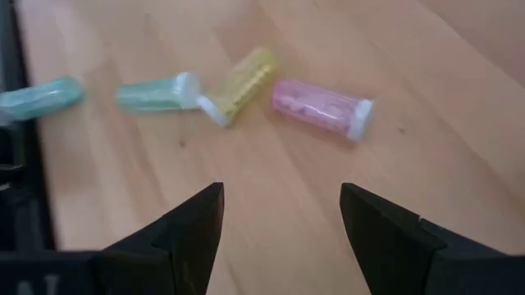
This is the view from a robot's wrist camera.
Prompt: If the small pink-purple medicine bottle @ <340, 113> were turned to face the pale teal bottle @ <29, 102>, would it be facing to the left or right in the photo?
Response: left

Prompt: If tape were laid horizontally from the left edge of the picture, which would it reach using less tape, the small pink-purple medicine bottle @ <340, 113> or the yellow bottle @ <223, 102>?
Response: the yellow bottle

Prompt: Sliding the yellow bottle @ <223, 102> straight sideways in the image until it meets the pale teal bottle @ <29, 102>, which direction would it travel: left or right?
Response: left

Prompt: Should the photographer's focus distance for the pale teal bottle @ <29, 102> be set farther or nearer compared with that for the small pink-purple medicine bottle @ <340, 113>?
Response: farther

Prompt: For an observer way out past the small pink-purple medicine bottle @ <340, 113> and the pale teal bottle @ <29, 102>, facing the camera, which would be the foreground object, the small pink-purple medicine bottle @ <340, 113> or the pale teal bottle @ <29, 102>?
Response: the pale teal bottle

